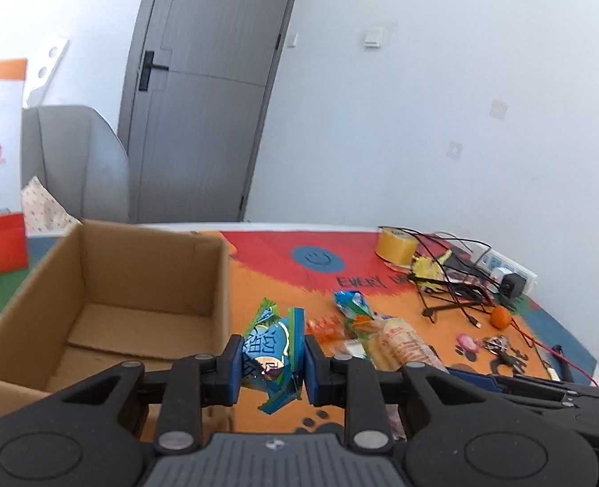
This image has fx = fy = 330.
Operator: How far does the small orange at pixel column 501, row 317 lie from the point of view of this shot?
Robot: 499 mm
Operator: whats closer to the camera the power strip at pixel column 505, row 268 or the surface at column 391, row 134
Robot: the power strip at pixel column 505, row 268
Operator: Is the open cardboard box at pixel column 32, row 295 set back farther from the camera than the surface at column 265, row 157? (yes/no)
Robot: no
